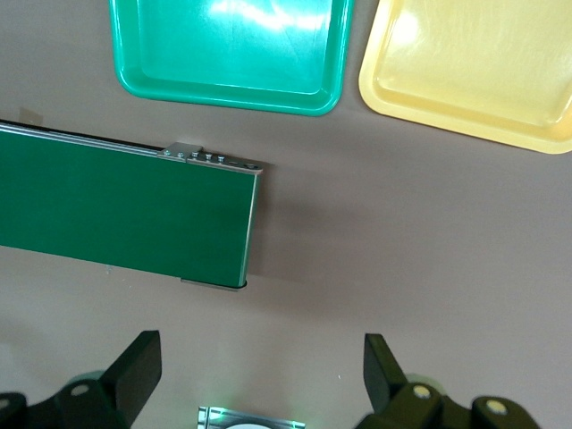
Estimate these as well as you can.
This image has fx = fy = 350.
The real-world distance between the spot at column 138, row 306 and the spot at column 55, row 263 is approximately 13.9cm.
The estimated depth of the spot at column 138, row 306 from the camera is 54.7cm.
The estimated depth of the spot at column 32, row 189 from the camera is 39.7cm.
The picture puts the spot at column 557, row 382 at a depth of 55.0cm.
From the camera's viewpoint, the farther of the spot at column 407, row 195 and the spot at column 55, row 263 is the spot at column 55, row 263.
